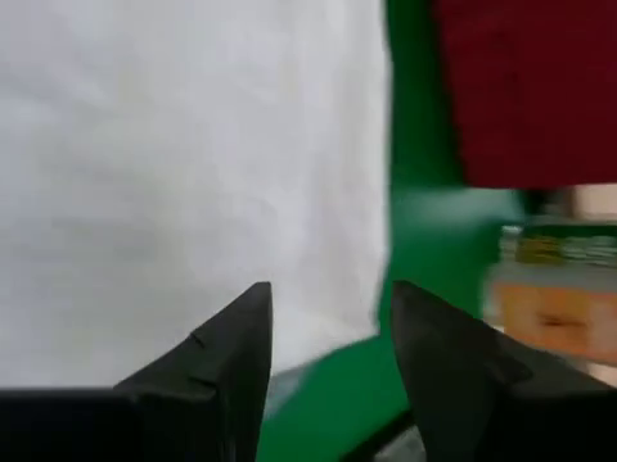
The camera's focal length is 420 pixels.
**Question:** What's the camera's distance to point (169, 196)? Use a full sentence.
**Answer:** In this image, the depth of point (169, 196) is roughly 21.8 cm.

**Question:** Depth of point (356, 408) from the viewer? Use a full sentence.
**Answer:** The range from the camera to point (356, 408) is 31.5 cm.

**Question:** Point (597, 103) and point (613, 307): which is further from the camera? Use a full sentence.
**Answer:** Out of point (597, 103) and point (613, 307), the one further from the camera is point (613, 307).

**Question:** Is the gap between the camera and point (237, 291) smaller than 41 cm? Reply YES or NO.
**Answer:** YES

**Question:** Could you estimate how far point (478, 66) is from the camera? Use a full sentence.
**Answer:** Point (478, 66) is at a depth of 35.0 cm.

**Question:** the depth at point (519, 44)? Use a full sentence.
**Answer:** The estimated depth of point (519, 44) from the camera is 31.8 cm.

